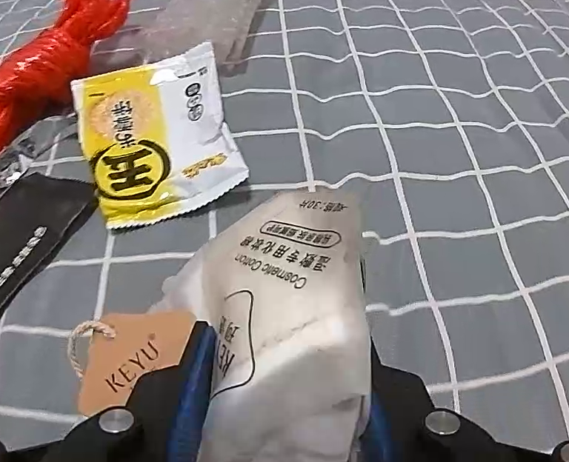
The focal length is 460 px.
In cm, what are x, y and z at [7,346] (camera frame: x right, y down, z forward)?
(-11.9, 5.0, 16.6)

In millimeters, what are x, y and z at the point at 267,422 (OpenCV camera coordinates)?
(-4, 41, 92)

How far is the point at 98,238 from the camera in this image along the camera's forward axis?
0.205 metres

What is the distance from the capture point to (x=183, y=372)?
0.092 meters

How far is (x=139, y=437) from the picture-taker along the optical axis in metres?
0.073

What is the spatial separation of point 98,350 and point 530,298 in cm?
17.9

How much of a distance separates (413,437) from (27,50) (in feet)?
0.937

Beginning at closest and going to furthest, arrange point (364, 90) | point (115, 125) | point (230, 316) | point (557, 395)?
1. point (230, 316)
2. point (557, 395)
3. point (115, 125)
4. point (364, 90)

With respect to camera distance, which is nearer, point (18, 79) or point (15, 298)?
point (15, 298)

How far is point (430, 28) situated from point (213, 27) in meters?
0.174

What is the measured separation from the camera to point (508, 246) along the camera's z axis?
0.204 m

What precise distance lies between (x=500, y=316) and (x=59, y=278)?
198 millimetres

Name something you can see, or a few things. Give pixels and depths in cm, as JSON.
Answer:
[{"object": "brown tag", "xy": [132, 357], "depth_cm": 12.3}, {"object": "white cosmetic cotton bag", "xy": [295, 333], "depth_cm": 9.4}]

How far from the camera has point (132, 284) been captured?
189mm

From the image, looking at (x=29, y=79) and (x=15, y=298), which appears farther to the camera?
(x=29, y=79)

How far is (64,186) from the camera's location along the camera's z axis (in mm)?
223

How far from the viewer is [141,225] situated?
210mm

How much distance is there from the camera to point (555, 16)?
350 millimetres
